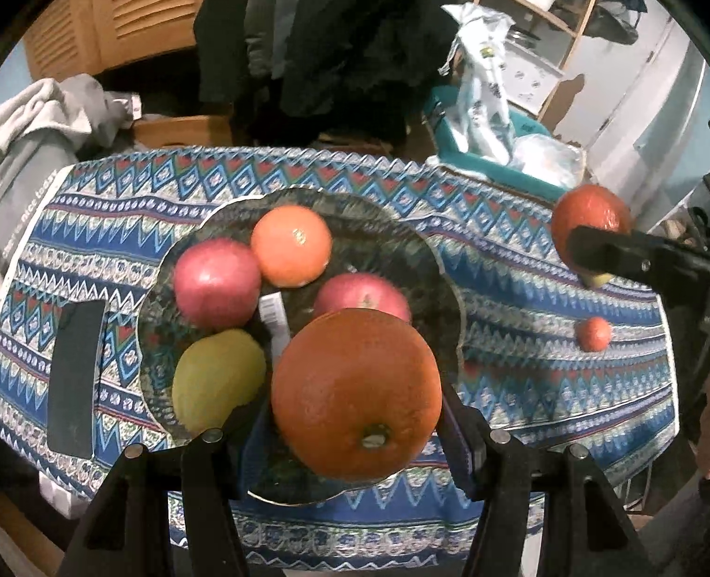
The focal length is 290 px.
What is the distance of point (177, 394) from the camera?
0.481 feet

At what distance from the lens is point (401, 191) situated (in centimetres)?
31.0

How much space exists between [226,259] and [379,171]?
0.696 feet

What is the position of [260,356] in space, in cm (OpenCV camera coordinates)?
(-6.6, 4.7, 19.0)

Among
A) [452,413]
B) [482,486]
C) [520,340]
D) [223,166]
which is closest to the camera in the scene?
[482,486]

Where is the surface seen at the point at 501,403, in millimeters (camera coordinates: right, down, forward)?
(128, 99, 212)

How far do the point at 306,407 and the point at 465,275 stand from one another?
0.22 m

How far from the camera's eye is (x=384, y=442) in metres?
0.07

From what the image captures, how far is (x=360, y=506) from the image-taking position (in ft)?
0.55

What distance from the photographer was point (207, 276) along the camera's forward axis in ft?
0.57

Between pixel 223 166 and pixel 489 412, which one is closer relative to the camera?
pixel 489 412

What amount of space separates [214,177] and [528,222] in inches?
15.51

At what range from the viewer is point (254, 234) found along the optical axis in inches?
8.44

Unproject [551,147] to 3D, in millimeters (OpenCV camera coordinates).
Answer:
(406, -300, 440)

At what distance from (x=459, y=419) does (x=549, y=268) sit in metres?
0.33

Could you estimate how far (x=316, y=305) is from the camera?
19.9 centimetres

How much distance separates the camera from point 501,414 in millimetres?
206

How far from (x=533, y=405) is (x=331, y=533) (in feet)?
0.72

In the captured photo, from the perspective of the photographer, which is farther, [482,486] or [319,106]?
[319,106]

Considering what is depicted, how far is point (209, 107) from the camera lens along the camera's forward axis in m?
0.56

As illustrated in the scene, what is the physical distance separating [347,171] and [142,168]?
261 mm

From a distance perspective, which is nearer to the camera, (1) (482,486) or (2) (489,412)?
(1) (482,486)

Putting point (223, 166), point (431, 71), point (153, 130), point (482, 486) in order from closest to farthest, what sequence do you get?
point (482, 486) < point (223, 166) < point (431, 71) < point (153, 130)
